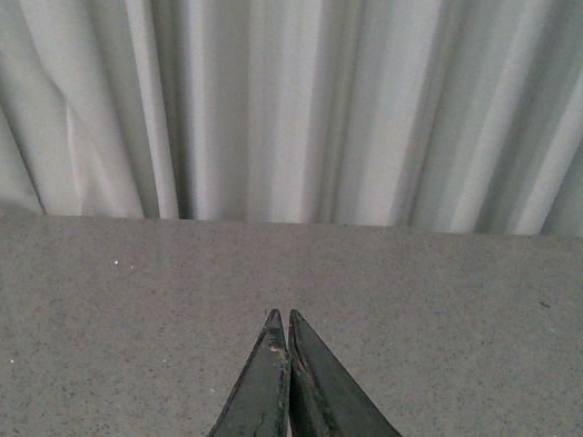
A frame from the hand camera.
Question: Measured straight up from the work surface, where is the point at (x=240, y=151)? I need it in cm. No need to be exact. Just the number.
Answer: 9

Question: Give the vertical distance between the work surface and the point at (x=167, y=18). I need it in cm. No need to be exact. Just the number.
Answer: 28

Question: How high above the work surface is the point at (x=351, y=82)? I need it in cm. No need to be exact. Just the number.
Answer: 20

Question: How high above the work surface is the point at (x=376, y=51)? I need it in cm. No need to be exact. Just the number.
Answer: 24

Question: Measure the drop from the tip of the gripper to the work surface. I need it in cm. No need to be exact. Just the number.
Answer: 28

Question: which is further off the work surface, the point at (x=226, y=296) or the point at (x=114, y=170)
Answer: point at (x=114, y=170)

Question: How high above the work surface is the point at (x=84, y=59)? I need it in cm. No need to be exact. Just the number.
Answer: 23

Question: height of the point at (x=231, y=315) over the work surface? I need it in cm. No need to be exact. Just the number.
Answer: 0

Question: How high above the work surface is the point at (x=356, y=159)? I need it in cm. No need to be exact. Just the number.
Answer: 9

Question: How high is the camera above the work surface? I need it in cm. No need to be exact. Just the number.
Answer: 35

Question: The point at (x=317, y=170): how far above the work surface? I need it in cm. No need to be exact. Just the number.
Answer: 8

